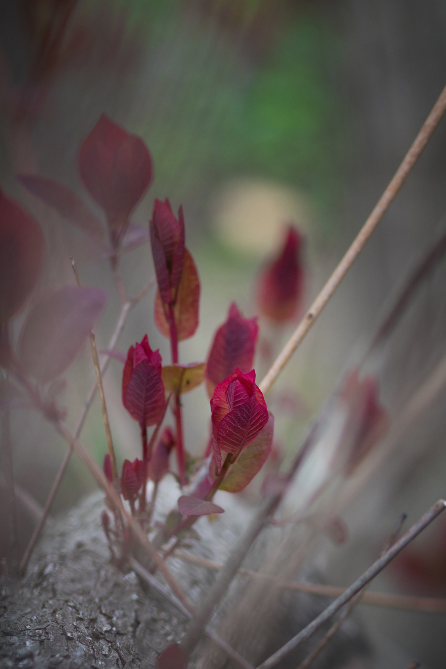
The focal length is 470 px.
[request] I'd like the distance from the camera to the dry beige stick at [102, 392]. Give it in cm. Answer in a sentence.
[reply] Along the camera's viewing axis, the dry beige stick at [102, 392] is 19.1 centimetres out.
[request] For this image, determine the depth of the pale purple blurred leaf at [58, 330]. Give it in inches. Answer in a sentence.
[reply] In camera coordinates, the pale purple blurred leaf at [58, 330] has a depth of 7.1 inches.
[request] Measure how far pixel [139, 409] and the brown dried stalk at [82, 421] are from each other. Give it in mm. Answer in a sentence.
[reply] As the crow flies, pixel [139, 409] to the brown dried stalk at [82, 421] is 42 millimetres.
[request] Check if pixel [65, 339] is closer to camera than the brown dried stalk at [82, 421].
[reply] yes
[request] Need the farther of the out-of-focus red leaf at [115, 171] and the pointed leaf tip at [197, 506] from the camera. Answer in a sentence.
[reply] Between the out-of-focus red leaf at [115, 171] and the pointed leaf tip at [197, 506], the more distant from the lens is the out-of-focus red leaf.
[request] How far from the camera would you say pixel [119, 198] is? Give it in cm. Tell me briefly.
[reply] In camera coordinates, pixel [119, 198] has a depth of 20.6 centimetres.
